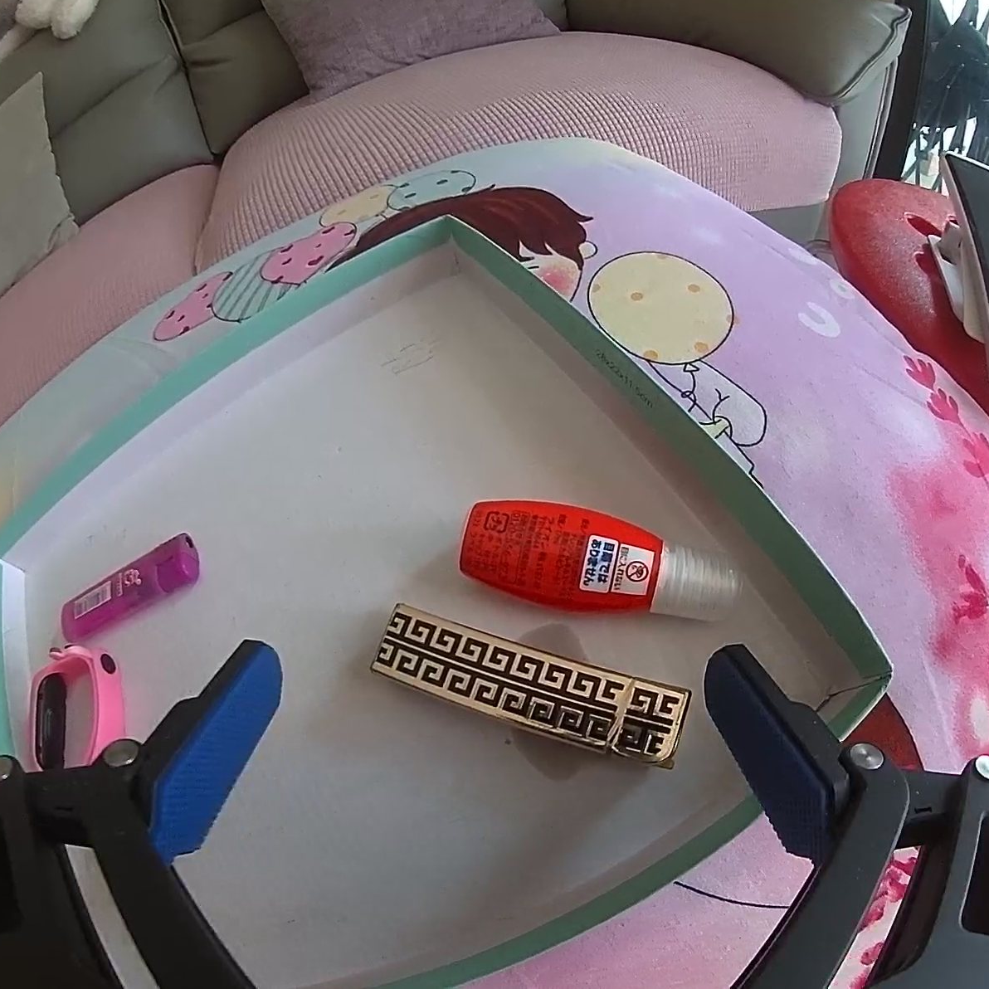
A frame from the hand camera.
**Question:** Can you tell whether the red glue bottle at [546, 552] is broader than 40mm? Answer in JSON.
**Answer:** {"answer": false}

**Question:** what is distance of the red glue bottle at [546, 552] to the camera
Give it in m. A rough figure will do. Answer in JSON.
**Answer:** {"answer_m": 0.13}

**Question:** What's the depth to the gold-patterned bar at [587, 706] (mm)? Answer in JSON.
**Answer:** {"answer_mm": 114}

